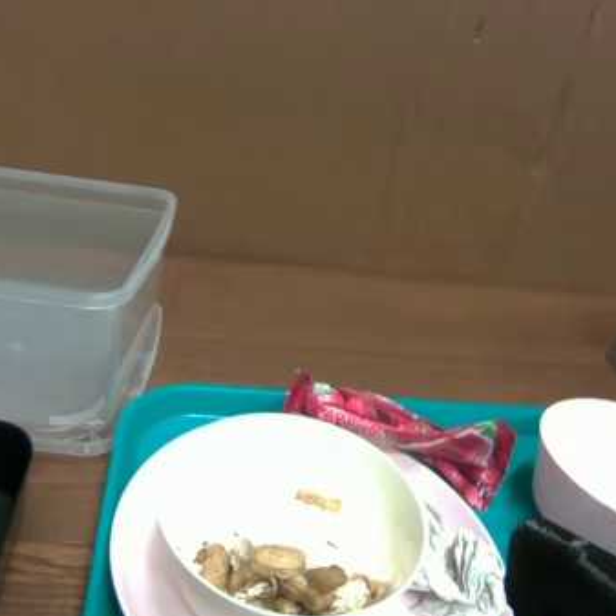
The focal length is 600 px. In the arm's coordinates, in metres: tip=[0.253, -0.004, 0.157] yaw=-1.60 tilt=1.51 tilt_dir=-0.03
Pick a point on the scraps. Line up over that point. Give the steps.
Scraps: at (289, 576)
Where the gripper would land: below the picture
Error right in the picture ≈ 0.044 m
Error up in the picture ≈ 0.101 m
Picture right, in the arm's axes = (cos(yaw), sin(yaw)) = (cos(-1.60), sin(-1.60)) = (-0.029, -1.000)
Picture up, in the arm's axes = (-sin(yaw), cos(yaw)) = (1.000, -0.029)
Move = error right · picture right + error up · picture up = 0.044 · (-0.029, -1.000) + 0.101 · (1.000, -0.029) = (0.100, -0.047) m
Target = tip + move = (0.253, -0.004) + (0.100, -0.047) = (0.353, -0.051) m
Length of the move = √(0.100² + (-0.047)²) = 0.110 m
Lined up before the move (within 0.02 m)? 0.110 ≥ 0.02, so no
